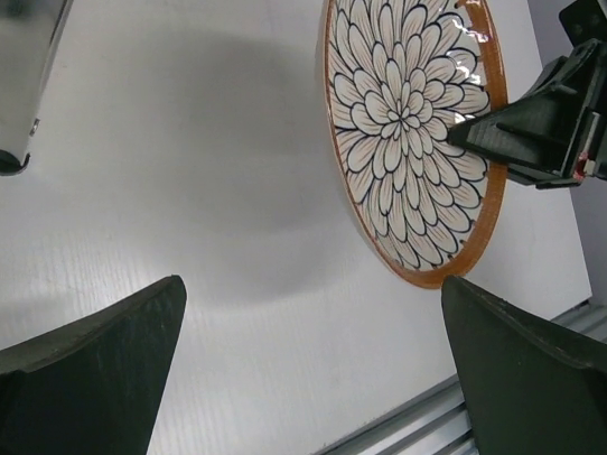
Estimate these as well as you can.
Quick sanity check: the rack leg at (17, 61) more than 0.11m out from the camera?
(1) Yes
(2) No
1
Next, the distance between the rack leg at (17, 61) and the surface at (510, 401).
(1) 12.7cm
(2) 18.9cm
2
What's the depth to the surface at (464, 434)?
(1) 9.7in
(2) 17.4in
2
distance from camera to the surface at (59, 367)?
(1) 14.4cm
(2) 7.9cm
2
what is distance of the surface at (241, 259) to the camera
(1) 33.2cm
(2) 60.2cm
1
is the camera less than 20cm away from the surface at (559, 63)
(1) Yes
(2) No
2
